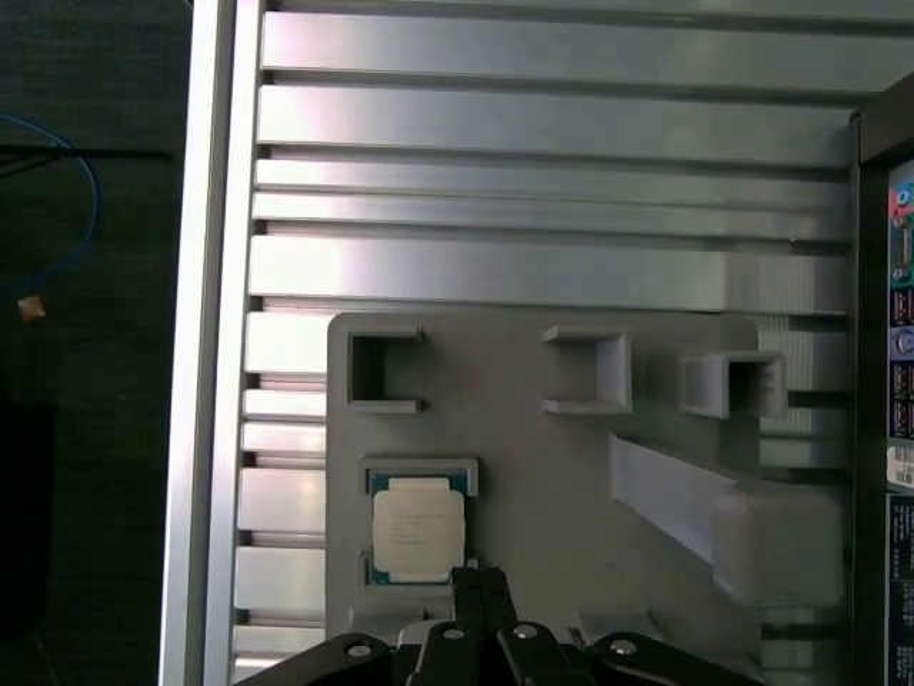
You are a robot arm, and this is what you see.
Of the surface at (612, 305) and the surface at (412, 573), the surface at (612, 305) is lower.
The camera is 0.290 meters above the table.
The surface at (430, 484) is 0.021 meters above the table.
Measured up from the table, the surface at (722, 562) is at 0.138 meters.
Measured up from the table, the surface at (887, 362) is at 0.018 meters.
